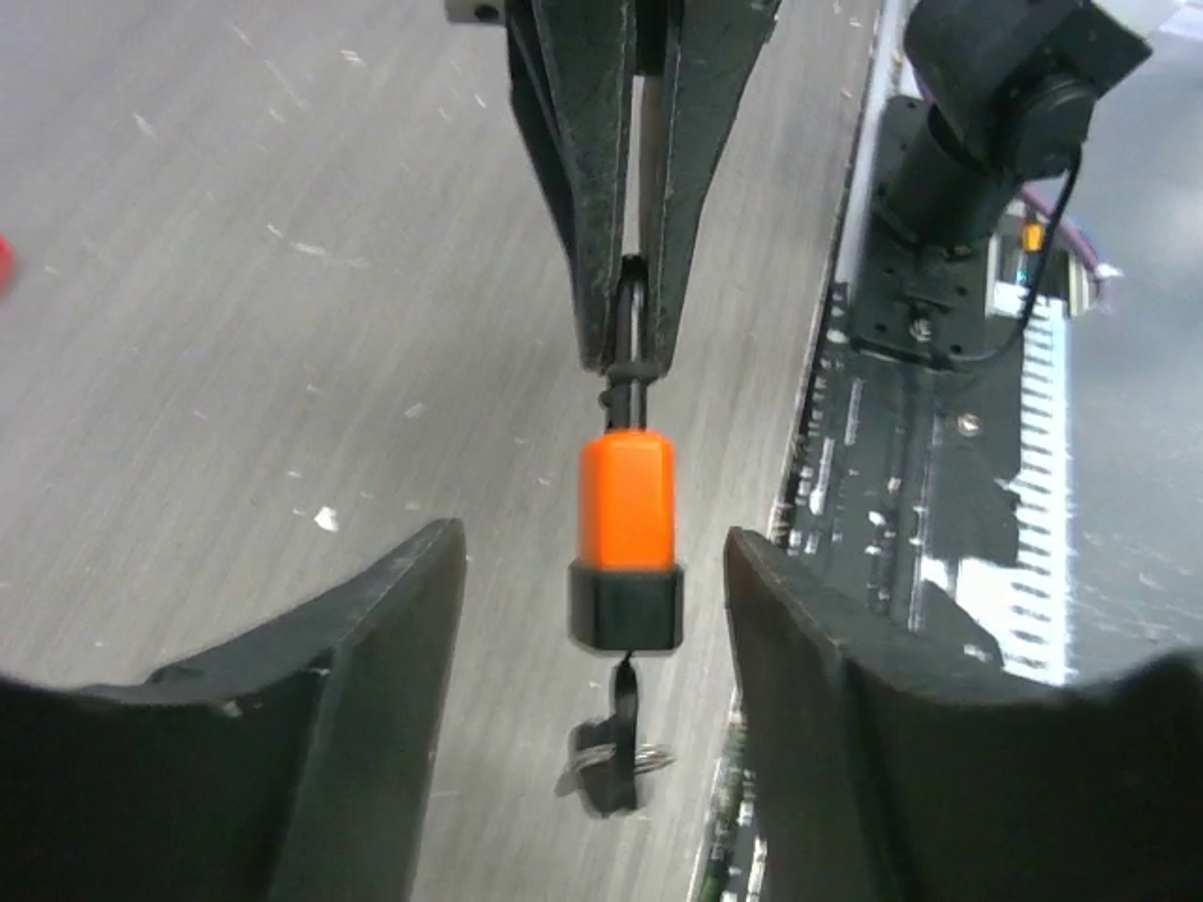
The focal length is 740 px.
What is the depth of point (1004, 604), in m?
0.328
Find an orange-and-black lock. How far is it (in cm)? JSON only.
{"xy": [628, 577], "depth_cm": 13.7}
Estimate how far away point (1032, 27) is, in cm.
28.9
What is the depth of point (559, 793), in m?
0.277
